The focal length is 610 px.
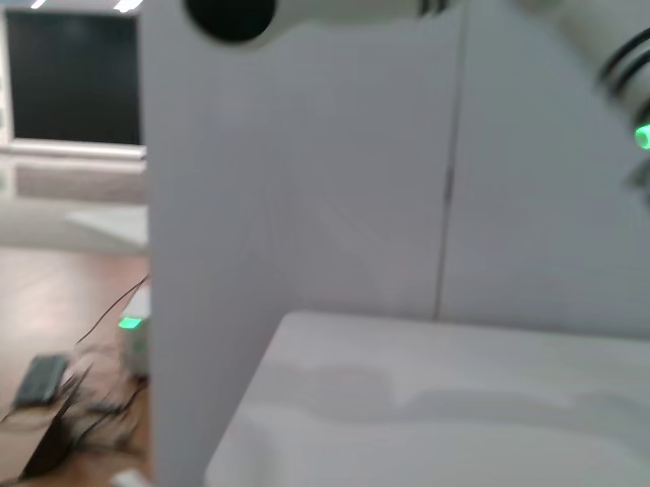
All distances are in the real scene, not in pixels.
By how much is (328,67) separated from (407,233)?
202mm

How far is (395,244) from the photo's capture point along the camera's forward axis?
70.1cm

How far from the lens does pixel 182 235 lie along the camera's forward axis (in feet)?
2.380

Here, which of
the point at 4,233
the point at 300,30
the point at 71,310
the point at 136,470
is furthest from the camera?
the point at 4,233

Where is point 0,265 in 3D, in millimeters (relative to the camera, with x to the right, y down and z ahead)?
(-1601, 97, 3002)

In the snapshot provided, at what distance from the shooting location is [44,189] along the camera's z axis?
4.152 meters

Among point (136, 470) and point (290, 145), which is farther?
point (136, 470)

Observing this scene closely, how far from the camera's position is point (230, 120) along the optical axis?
0.683 m

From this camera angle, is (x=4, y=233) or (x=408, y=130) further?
(x=4, y=233)

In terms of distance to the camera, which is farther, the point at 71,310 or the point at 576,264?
the point at 71,310

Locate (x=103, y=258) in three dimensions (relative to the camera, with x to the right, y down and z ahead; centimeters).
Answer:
(-118.2, 6.7, 319.9)

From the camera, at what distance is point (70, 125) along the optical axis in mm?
3985

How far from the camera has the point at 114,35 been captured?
3594 mm

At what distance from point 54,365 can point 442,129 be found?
1850 millimetres

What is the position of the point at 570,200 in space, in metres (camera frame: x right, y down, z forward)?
(0.260, -0.049, 0.675)

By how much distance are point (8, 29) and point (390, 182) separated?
4164 mm

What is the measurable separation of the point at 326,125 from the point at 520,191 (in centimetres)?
22.4

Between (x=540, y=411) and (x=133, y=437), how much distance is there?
4.783 ft

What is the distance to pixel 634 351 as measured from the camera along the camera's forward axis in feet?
2.199

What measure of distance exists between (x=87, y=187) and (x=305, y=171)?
3.680m

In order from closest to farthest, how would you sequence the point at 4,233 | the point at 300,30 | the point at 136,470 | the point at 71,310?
the point at 300,30, the point at 136,470, the point at 71,310, the point at 4,233

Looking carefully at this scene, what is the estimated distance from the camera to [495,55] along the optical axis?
639 mm

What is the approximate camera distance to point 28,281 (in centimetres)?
284.3
